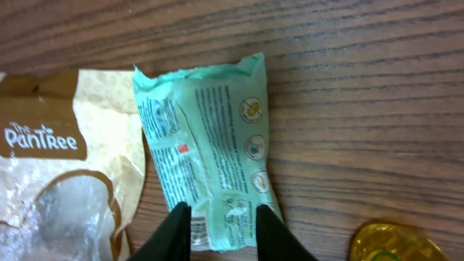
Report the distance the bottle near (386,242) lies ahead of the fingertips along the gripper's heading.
roughly 2.9 centimetres

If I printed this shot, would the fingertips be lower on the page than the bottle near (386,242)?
no

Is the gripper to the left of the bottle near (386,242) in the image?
yes

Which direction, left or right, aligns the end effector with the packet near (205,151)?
left

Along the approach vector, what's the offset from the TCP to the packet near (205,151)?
roughly 4.2 centimetres

